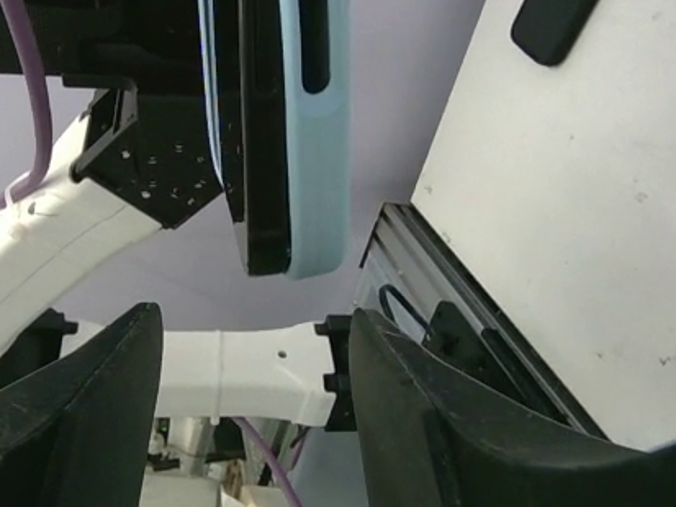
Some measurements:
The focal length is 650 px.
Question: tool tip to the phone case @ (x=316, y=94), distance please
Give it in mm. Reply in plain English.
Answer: That's about 63 mm.

